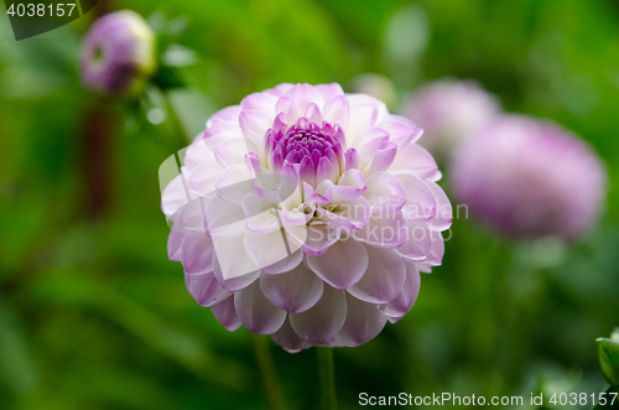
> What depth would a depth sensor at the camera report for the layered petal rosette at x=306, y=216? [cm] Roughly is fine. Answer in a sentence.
Looking through the camera, the layered petal rosette at x=306, y=216 is about 23 centimeters away.
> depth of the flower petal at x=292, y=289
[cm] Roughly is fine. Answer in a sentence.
The flower petal at x=292, y=289 has a depth from the camera of 22 centimeters.
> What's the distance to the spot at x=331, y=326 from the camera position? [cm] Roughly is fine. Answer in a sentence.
From the viewpoint of this photo, the spot at x=331, y=326 is 22 centimeters away.
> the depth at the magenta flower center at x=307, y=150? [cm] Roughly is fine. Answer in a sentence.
Measured from the camera, the magenta flower center at x=307, y=150 is 23 centimeters away.
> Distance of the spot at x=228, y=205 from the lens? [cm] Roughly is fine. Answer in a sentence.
The spot at x=228, y=205 appears at a camera distance of 23 centimeters.
